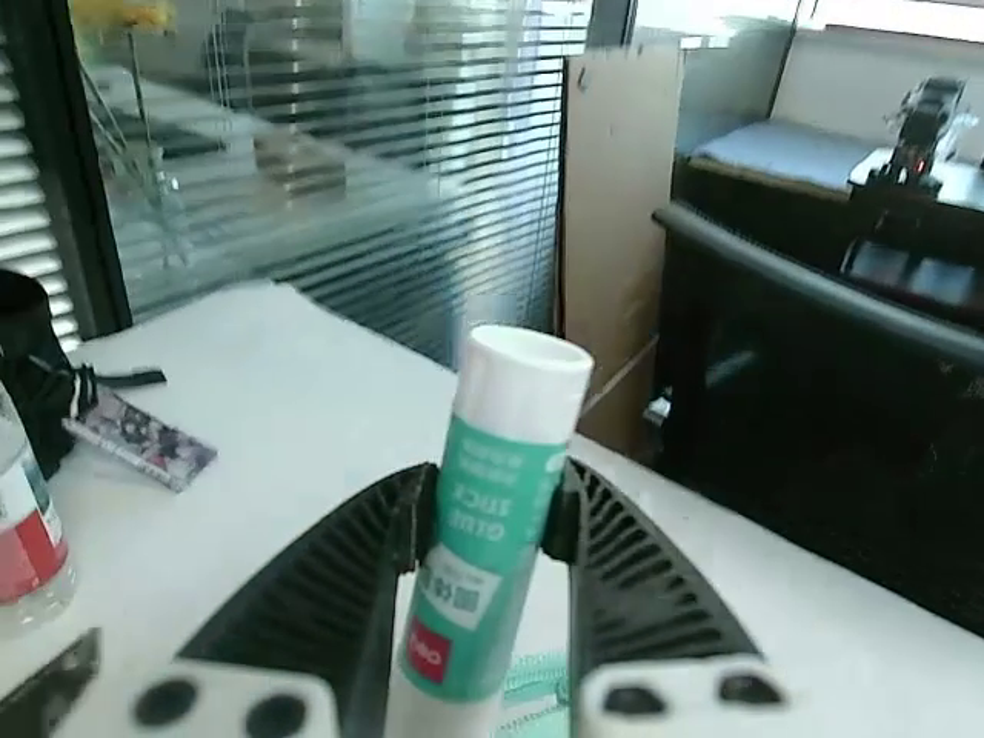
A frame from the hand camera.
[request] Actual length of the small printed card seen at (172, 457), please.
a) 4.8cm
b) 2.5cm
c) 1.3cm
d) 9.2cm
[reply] d)
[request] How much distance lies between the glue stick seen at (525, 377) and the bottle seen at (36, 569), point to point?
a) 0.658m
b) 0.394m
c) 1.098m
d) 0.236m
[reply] b)
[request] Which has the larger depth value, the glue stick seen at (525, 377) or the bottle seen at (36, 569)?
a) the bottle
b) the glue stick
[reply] a)
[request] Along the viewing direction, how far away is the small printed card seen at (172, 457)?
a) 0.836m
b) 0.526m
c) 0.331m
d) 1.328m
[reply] b)
